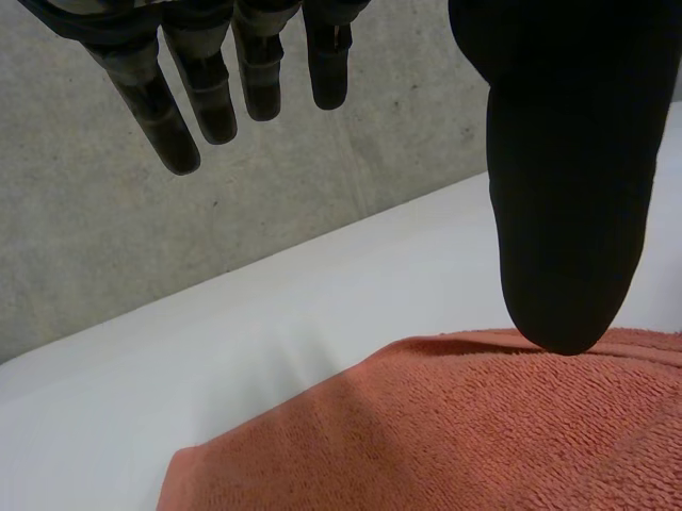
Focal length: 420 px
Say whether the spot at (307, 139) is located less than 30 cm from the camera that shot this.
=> no
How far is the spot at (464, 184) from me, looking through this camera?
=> It's roughly 67.8 cm from the lens.
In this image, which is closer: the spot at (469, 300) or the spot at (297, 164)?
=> Should be the spot at (469, 300).
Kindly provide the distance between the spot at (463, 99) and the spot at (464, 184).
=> approx 13.9 cm
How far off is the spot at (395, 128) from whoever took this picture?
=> Close to 65.1 cm.
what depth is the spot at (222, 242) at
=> It's about 60.5 cm away.
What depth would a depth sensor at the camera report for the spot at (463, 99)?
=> The spot at (463, 99) sits about 67.7 cm away.
